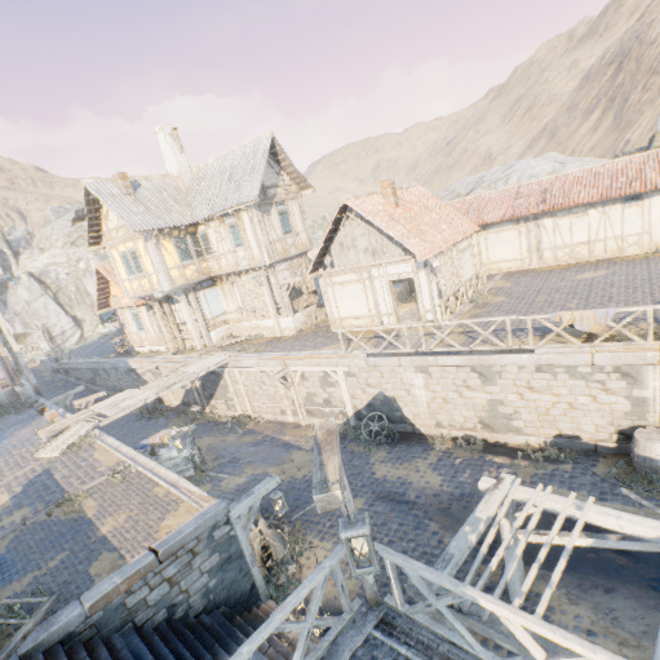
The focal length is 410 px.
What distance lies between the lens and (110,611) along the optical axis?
24.2 feet

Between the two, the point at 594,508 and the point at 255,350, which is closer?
the point at 594,508

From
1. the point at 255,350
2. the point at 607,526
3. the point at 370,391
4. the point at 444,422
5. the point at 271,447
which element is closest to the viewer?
the point at 607,526

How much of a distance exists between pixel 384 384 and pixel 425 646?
1142 centimetres

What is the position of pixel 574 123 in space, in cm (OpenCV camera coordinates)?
(3746, -3139, 6623)

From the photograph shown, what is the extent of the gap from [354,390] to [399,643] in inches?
480

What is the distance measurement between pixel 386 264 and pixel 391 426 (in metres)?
7.02

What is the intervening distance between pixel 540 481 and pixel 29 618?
12.5 metres

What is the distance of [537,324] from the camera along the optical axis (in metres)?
15.0

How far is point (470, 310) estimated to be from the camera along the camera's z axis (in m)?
18.8

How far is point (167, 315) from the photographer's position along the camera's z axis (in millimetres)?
25516

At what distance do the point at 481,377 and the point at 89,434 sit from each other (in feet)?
47.3

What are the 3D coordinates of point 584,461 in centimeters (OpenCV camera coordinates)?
(769, 400, 1220)

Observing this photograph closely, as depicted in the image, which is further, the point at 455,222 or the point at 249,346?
the point at 249,346

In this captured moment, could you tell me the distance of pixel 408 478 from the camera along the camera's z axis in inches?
530

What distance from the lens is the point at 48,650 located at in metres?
6.67

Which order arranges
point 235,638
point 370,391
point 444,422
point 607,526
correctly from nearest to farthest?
point 607,526 < point 235,638 < point 444,422 < point 370,391

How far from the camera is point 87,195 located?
21.4 m

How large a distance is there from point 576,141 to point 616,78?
10.7 meters

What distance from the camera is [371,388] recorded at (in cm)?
1658

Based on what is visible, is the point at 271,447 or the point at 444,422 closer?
the point at 444,422

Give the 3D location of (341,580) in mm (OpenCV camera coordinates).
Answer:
(158, 3349, 5258)

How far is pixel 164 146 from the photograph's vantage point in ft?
79.5
